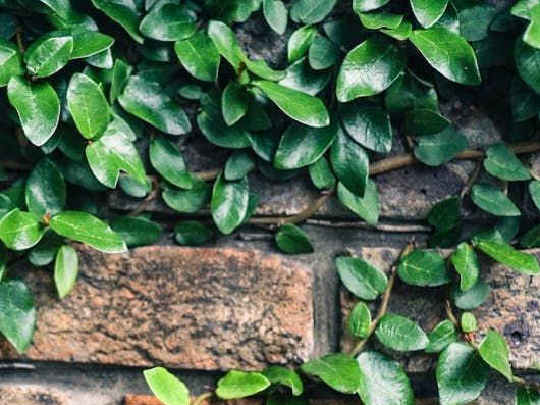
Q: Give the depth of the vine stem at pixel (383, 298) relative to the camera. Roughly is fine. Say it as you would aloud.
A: sixty-seven centimetres
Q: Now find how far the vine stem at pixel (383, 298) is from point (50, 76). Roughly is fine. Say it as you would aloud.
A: twenty-two centimetres
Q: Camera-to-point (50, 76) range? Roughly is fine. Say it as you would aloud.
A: sixty-five centimetres
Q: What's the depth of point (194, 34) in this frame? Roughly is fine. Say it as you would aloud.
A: sixty-six centimetres
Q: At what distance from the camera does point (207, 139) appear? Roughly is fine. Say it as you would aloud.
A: sixty-seven centimetres
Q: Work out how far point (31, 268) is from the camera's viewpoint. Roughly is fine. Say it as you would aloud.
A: sixty-seven centimetres
